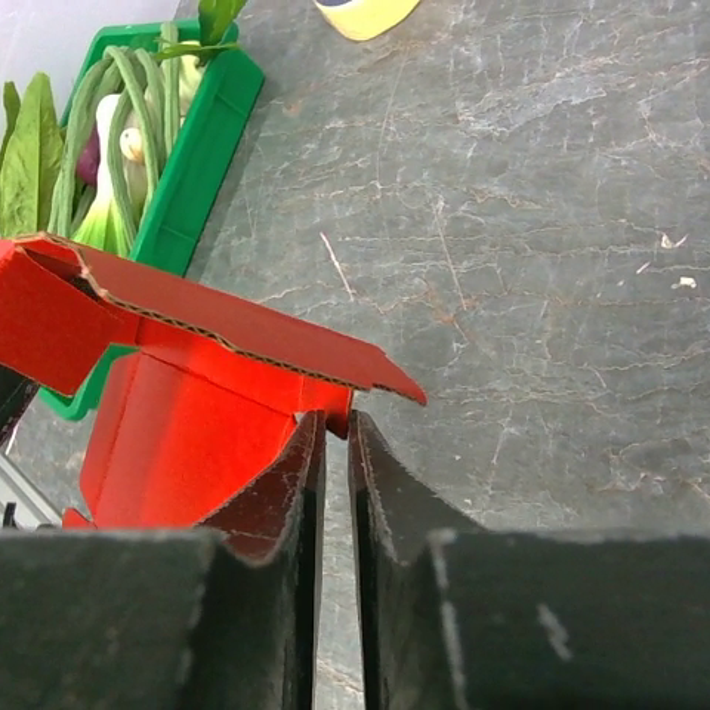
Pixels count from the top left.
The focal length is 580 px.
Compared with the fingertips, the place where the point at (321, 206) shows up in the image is higher.
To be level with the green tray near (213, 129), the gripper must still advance 40 centimetres.
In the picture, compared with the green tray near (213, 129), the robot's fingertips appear lower.
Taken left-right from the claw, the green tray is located 11 centimetres to the left.
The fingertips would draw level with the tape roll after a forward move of 41 centimetres.
